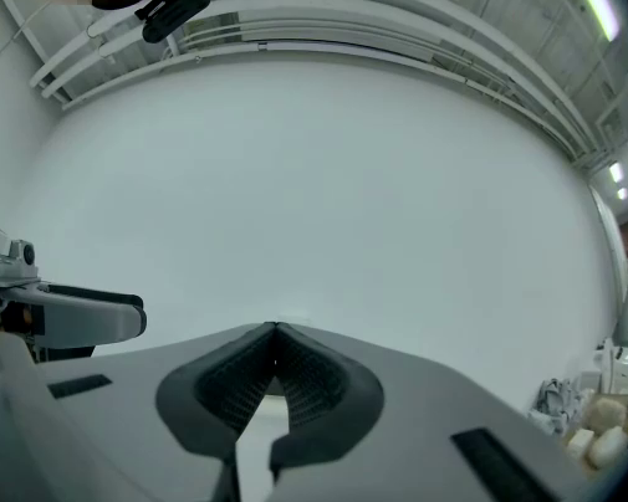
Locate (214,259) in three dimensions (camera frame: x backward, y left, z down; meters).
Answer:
(-0.434, 0.249, 0.025)

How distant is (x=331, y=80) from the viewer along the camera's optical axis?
2.357 ft

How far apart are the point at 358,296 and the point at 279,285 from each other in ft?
0.633

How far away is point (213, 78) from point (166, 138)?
0.486 meters

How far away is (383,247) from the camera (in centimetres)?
50.0

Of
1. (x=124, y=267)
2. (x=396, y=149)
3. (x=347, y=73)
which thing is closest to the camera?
(x=124, y=267)

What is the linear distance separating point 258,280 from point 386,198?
433 millimetres

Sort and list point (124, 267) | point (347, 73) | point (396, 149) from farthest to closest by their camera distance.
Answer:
point (347, 73)
point (396, 149)
point (124, 267)

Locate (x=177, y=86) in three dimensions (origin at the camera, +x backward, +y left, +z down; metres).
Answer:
(-0.615, 0.712, -0.884)

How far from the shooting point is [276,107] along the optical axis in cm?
61.3

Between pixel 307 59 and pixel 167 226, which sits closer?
pixel 167 226

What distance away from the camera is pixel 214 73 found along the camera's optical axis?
2.176ft

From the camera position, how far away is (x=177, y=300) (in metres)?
0.394

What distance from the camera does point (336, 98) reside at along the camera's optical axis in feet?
2.202

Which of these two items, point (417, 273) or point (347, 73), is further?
point (347, 73)

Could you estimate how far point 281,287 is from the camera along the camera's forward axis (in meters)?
0.440

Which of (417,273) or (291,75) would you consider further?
(291,75)

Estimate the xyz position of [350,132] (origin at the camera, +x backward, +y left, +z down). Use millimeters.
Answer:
(-613, -145, -430)

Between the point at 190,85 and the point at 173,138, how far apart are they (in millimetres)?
458

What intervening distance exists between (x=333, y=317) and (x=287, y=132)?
603 mm

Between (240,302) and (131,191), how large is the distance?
548 millimetres

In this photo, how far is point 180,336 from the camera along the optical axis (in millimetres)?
376

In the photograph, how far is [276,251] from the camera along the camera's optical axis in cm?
46.1
